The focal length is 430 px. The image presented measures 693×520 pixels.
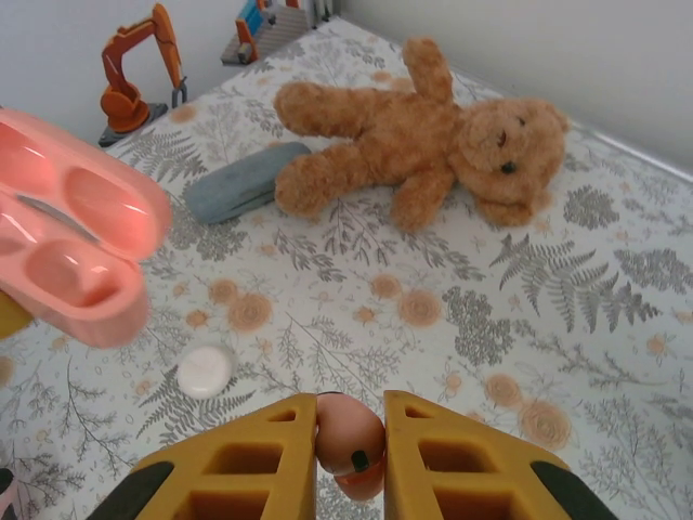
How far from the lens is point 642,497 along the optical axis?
0.319 m

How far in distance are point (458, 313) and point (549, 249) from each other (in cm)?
12.5

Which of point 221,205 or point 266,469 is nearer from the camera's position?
point 266,469

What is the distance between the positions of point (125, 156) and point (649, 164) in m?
0.681

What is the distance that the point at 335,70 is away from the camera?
0.664m

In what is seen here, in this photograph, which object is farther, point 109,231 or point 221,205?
point 221,205

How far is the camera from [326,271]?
46.1 cm

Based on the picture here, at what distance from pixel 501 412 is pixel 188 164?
48.6 cm

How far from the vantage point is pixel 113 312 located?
0.106 metres

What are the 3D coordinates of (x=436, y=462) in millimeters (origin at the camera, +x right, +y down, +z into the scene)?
(15, 35, 73)

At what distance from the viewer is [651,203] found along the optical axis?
465 mm

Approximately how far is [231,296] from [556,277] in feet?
1.102

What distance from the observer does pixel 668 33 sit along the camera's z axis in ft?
1.496

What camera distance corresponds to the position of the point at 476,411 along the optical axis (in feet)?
1.200

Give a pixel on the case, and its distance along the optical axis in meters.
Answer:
(70, 244), 0.113 meters

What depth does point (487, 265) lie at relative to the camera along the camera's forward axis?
0.443 meters

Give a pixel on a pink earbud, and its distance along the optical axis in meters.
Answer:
[350, 439], 0.085 meters

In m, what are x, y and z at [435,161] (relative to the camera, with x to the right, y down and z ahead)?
(0.095, -0.105, 0.461)

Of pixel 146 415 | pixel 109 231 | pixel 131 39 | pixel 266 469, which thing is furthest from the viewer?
pixel 131 39
